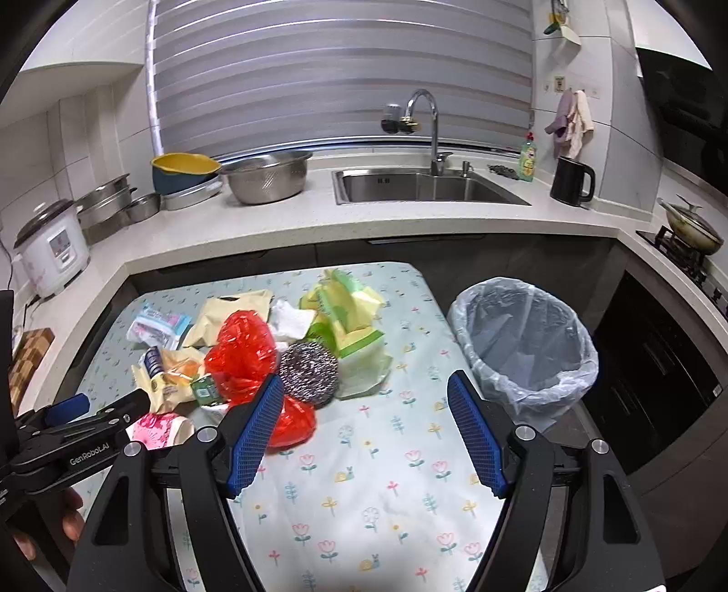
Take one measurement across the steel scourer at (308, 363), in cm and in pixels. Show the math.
Physical size ≈ 7.2 cm
Edge pixels: (308, 341), (308, 404)
Apparent size = 404 − 341 = 63 px
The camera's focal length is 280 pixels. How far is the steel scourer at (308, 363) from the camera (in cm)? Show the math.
Distance = focal length × physical size ÷ apparent size = 280 × 7.2 ÷ 63 = 32.0 cm
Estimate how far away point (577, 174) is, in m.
0.69
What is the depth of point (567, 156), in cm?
78.5
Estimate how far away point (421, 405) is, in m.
0.31
